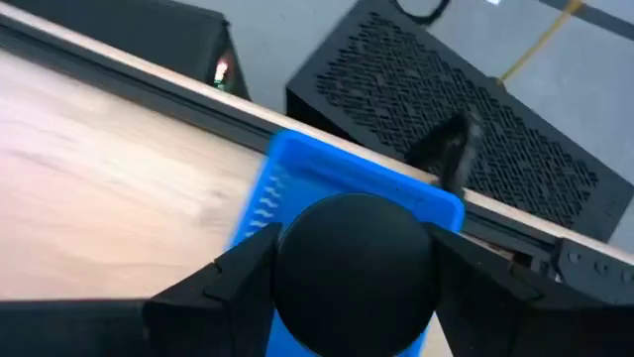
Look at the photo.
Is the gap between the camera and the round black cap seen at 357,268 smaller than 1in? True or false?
False.
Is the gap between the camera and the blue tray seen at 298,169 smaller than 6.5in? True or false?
False.
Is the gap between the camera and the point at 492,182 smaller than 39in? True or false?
True.
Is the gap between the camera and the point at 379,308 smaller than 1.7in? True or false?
False.
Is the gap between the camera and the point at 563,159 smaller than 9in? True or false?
False.
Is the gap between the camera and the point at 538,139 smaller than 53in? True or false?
True.
